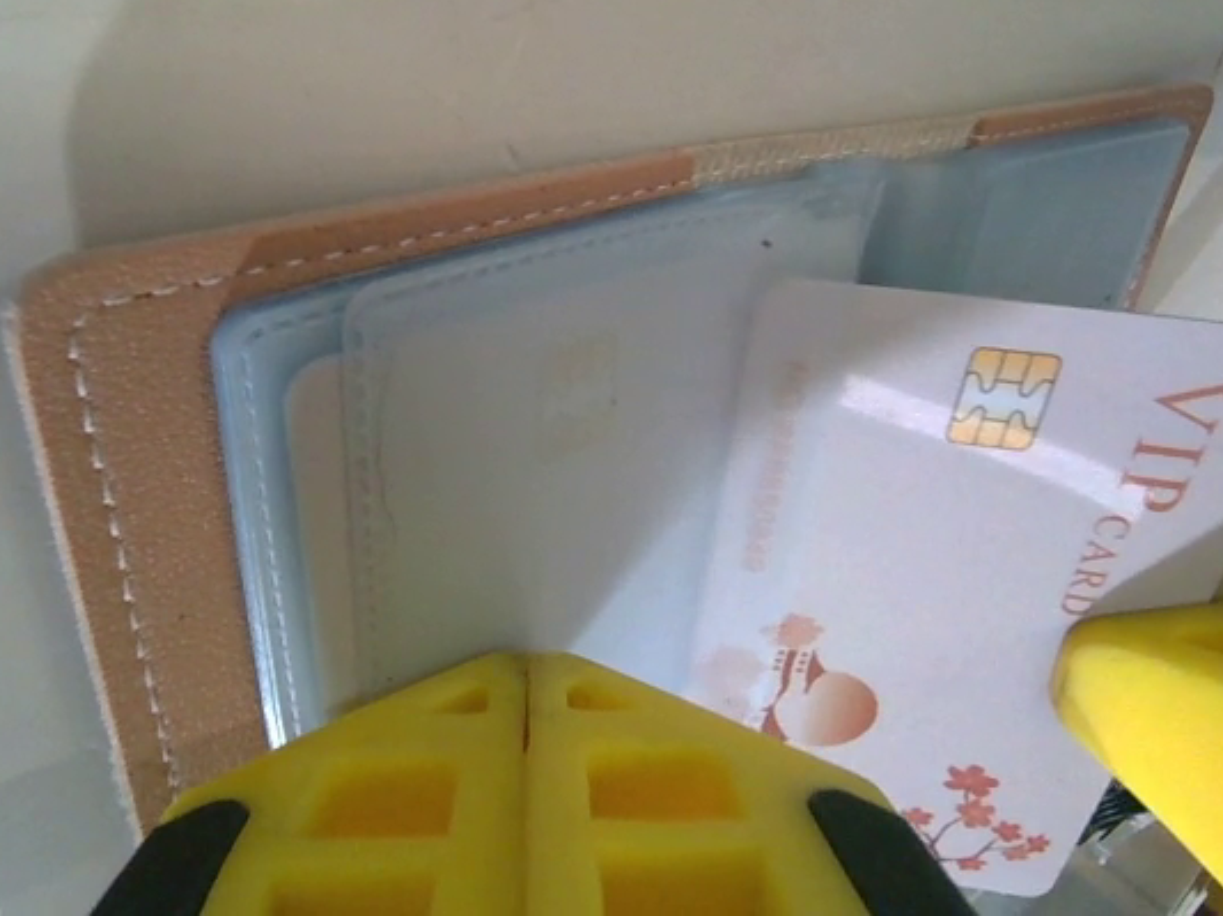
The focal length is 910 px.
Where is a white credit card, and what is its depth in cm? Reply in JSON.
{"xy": [962, 474], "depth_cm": 9.7}
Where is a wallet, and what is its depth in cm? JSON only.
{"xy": [361, 446], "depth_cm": 6.9}
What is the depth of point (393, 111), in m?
0.066
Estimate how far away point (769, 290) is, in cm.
9.1
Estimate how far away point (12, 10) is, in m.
0.051
